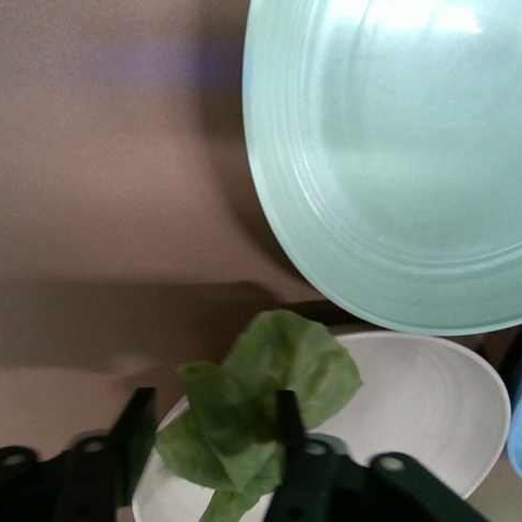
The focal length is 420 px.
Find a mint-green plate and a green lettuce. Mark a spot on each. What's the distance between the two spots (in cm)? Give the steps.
Mint-green plate: pixel (415, 127), depth: about 14.7 cm
Green lettuce: pixel (220, 445), depth: about 14.0 cm
Difference in the image plane: about 12.8 cm
Depth difference = 14.7 - 14.0 = 0.7 cm
Distance = sqrt(difference in the image plane^2 + depth difference^2) = sqrt(12.8^2 + 0.7^2) = 12.8 cm
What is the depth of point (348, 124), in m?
0.14
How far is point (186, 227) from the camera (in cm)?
16.2
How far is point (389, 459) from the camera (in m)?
0.11
